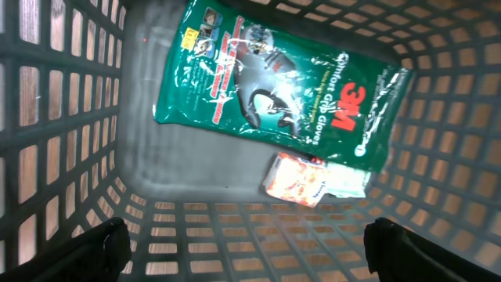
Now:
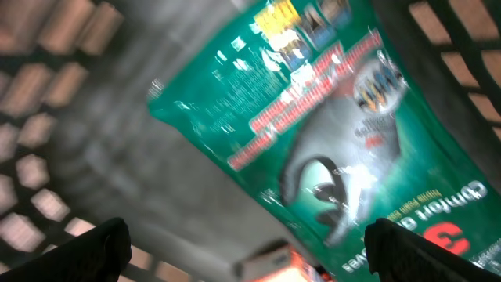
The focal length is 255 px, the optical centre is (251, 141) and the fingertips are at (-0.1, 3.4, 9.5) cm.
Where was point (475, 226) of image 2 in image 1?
[359, 75]
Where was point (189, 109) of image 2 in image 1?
[176, 106]
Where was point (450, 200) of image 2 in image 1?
[337, 71]
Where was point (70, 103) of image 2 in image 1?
[116, 137]
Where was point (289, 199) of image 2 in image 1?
[257, 123]
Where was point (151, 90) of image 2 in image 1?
[153, 109]
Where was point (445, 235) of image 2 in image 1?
[350, 91]
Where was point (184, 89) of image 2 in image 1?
[167, 98]
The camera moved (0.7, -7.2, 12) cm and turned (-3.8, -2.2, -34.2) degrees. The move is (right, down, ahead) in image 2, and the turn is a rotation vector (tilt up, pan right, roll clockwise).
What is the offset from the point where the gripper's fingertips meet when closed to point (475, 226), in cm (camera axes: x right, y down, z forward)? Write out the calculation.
Same point in image 1: (359, 75)
Lens distortion: small
With the camera's turn undone = (359, 75) rotated by (3.8, 2.2, 34.2) degrees = (396, 134)
Parallax in y = 134 − 226 = -92 px
Pixels from centre = 134 − 141 = -7 px
Depth = (focal length × move down − pixels from centre × move ahead) / parallax = (255 × (-7.2) − (-7) × 12) / (-92) = (-1836 − (-84)) / (-92) = -1752 / (-92) = 19.0 cm
Right of the camera ≈ 17.0 cm
Down from the camera ≈ 6.5 cm
Offset = (right, down, depth) − fingertips = (17.0, 6.5, 19.0) − (-0.1, 3.4, 9.5) = (17.1, 3.1, 9.5) cm
Would the fingertips close on that exact spot? no
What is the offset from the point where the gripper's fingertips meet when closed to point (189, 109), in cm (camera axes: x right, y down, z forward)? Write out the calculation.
Same point in image 1: (176, 106)
Lens distortion: small
With the camera's turn undone = (176, 106) rotated by (3.8, 2.2, 34.2) degrees = (223, 56)
Parallax in y = 56 − 109 = -53 px
Pixels from centre = 56 − 141 = -85 px
Depth = (focal length × move down − pixels from centre × move ahead) / parallax = (255 × (-7.2) − (-85) × 12) / (-53) = (-1836 − (-1020)) / (-53) = -816 / (-53) = 15.4 cm
Right of the camera = (x − centre x) × depth / focal length = (189 − 251) × 15.4 / 255 = -3.7 cm
Down from the camera = (y − centre y) × depth / focal length = (109 − 141) × 15.4 / 255 = -1.9 cm
Offset = (right, down, depth) − fingertips = (-3.7, -1.9, 15.4) − (-0.1, 3.4, 9.5) = (-3.6, -5.3, 5.9) cm
Would the fingertips close on that exact spot? no
